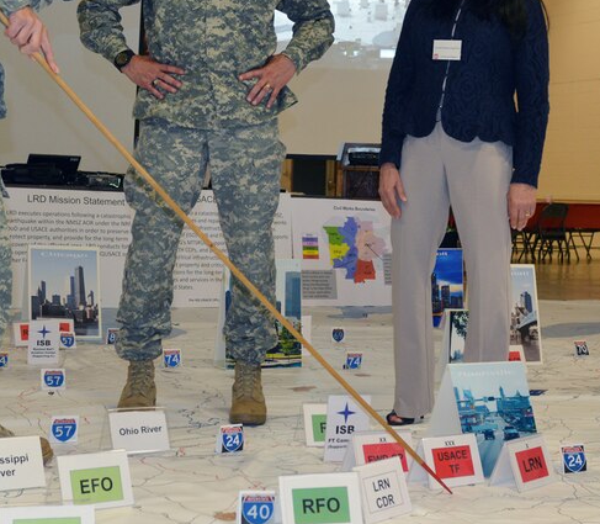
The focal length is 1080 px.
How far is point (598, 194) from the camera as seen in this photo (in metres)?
11.4

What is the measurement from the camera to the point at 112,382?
373cm

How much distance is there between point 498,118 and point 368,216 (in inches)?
130

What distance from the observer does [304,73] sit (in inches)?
257

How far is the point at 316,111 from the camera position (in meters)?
6.61

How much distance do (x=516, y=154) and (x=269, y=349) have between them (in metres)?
0.90

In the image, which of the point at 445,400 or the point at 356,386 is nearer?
the point at 445,400

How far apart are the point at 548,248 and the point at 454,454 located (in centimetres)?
949

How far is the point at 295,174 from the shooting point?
24.0 feet

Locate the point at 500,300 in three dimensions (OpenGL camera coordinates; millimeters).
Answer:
(514, -97, -2768)

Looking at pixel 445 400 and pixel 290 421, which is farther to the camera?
pixel 290 421

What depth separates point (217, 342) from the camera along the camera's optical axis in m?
4.19

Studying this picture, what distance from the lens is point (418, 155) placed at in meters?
2.85

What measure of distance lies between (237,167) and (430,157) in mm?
542

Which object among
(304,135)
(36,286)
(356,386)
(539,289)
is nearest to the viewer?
(356,386)

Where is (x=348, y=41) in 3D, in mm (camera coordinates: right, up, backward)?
(298, 1370, -6662)

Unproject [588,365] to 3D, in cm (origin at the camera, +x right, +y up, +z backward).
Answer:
(119, -43, -446)

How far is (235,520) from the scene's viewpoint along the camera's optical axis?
2.06 meters

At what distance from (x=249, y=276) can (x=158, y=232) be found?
0.29 m

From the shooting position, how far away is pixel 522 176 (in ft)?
9.12

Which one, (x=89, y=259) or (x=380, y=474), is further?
(x=89, y=259)

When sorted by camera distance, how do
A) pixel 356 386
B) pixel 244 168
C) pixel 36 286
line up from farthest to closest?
pixel 36 286 > pixel 356 386 > pixel 244 168

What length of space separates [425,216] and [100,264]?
110 inches
